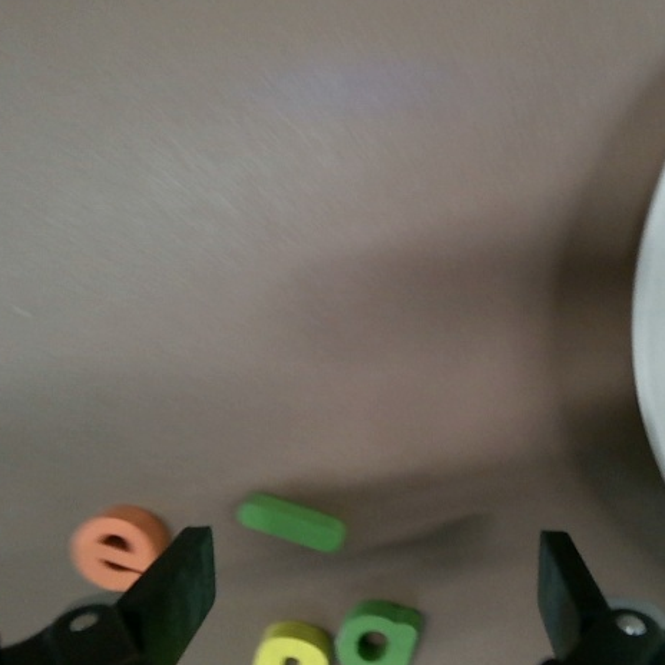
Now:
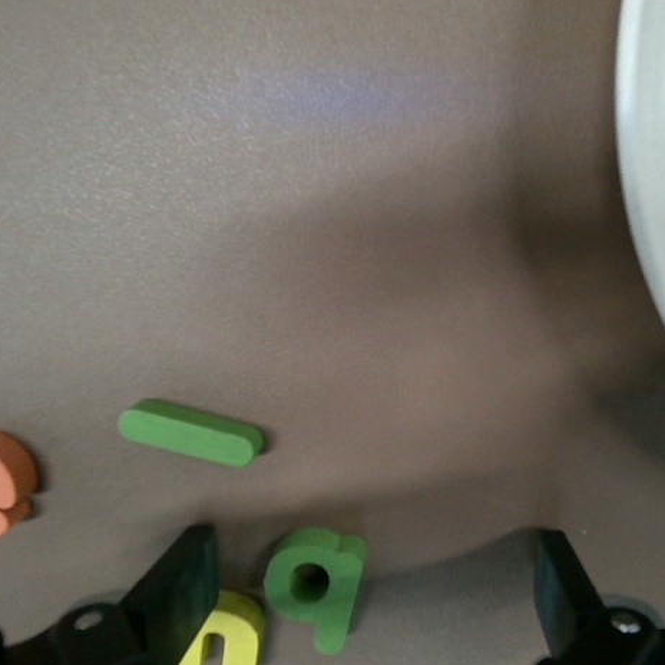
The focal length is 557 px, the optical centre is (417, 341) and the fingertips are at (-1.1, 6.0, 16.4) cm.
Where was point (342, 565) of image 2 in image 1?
[400, 634]
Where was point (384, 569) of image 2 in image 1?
[434, 640]
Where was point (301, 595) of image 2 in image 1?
[366, 655]
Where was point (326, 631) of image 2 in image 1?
out of view
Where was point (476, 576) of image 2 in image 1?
[505, 648]
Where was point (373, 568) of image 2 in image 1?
[425, 638]
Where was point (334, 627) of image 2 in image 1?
out of view
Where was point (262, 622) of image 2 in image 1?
[330, 662]
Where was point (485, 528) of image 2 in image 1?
[516, 609]
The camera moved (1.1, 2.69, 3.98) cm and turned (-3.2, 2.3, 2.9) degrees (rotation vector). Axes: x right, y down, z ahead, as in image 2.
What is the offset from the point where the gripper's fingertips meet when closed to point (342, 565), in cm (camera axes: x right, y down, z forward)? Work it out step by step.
In image 1: (400, 634)
Lens distortion: small
Without the rotation = (400, 634) rotated by (3.2, -2.3, -2.9) degrees = (392, 597)
Shift in x = 392 - 342 = 50 px
Pixels from centre = 392 - 417 = -25 px
Depth = (focal length · move right - pixels from centre · move ahead) / shift = (557 · 1.1 - (-25) · 3.98) / 50 = (612.7 - (-99.5)) / 50 = 712.2 / 50 = 14.2 cm
Right of the camera = (x - centre x) · depth / focal length = (342 - 417) · 14.2 / 557 = -1.9 cm
Down from the camera = (y - centre y) · depth / focal length = (565 - 341) · 14.2 / 557 = 5.7 cm
From the fingertips = (right, down, depth) - fingertips = (-1.9, 5.7, 14.2) - (-1.1, 6.0, 16.4) = (-0.8, -0.3, -2.2) cm
Between the fingers? yes
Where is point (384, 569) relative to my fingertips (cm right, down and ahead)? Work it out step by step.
In image 1: (434, 640)
Lens distortion: small
Without the rotation = (434, 640) rotated by (3.2, -2.3, -2.9) degrees = (425, 600)
Shift in x = 425 - 384 = 41 px
Pixels from centre = 425 - 417 = 8 px
Depth = (focal length · move right - pixels from centre · move ahead) / shift = (557 · 1.1 - 8 · 3.98) / 41 = (612.7 - 31.84) / 41 = 580.86 / 41 = 14.2 cm
Right of the camera = (x - centre x) · depth / focal length = (384 - 417) · 14.2 / 557 = -0.8 cm
Down from the camera = (y - centre y) · depth / focal length = (569 - 341) · 14.2 / 557 = 5.8 cm
From the fingertips = (right, down, depth) - fingertips = (-0.8, 5.8, 14.2) - (-1.1, 6.0, 16.4) = (0.3, -0.2, -2.2) cm
Between the fingers? yes
